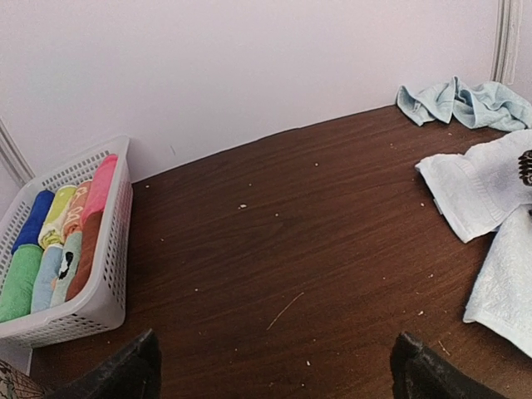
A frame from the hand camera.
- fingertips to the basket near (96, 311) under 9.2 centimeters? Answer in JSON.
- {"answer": false}
